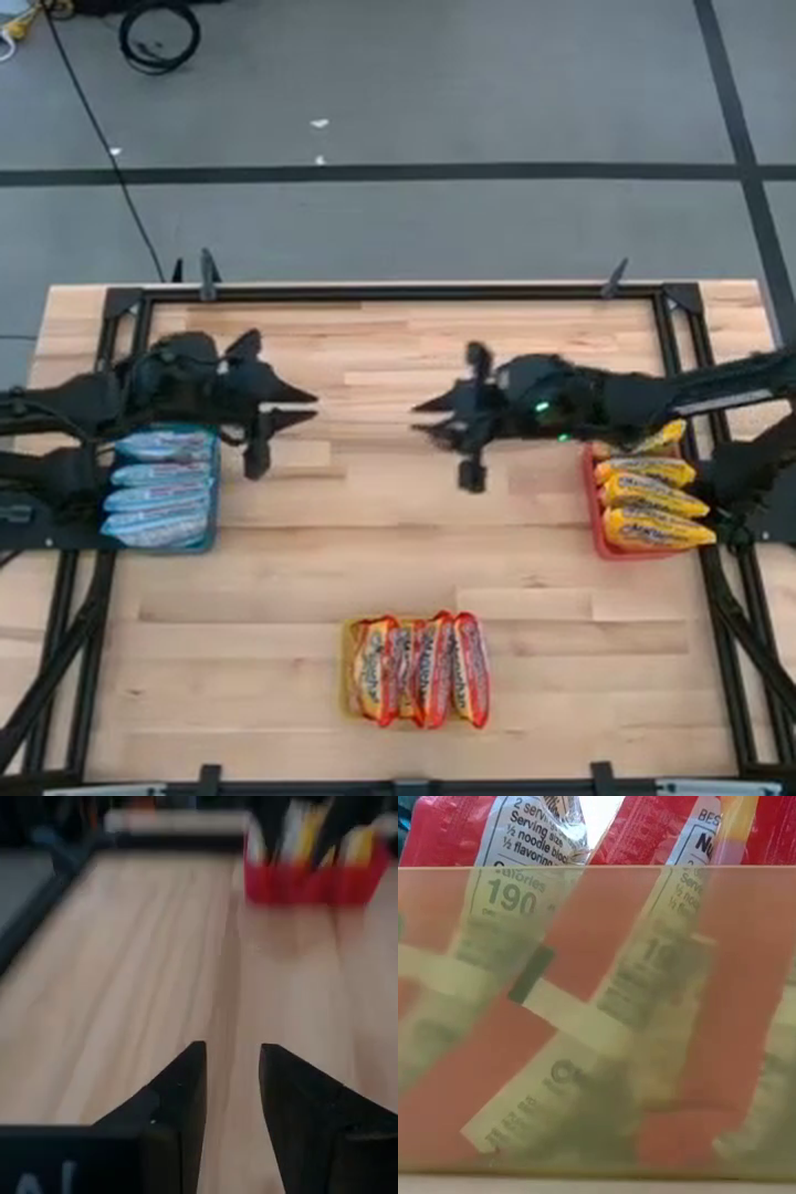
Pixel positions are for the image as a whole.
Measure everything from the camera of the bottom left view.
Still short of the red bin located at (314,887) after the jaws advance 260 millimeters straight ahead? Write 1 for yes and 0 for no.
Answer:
1
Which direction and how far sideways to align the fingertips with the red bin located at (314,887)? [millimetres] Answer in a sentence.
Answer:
The left-right offset of the red bin located at (314,887) with respect to the end effector is 130 millimeters right.
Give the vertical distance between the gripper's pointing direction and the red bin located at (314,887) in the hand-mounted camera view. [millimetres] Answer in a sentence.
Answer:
In the wrist camera image, the vertical offset of the red bin located at (314,887) from the gripper's pointing line is 33 millimeters up.
